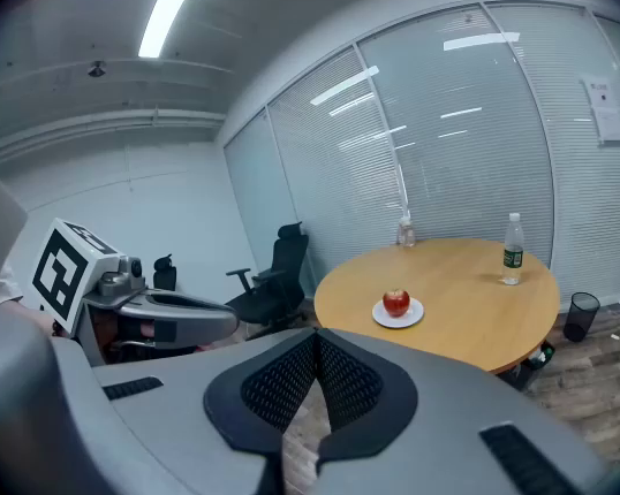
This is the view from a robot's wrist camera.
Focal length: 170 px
Depth to point (343, 220), please. A rough figure will do. Reply in plain English. Point (343, 220) has a depth from the camera of 146 centimeters.
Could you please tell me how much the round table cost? I'm sorry, but I can't tell the table's price from the photo.
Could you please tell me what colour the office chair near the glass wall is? The office chair is black.
So which is further, the apple at (398, 301) or point (382, 119)? Reply in plain English. Of the pair the apple at (398, 301) and point (382, 119), the one farther out is point (382, 119).
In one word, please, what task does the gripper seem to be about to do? Grasping
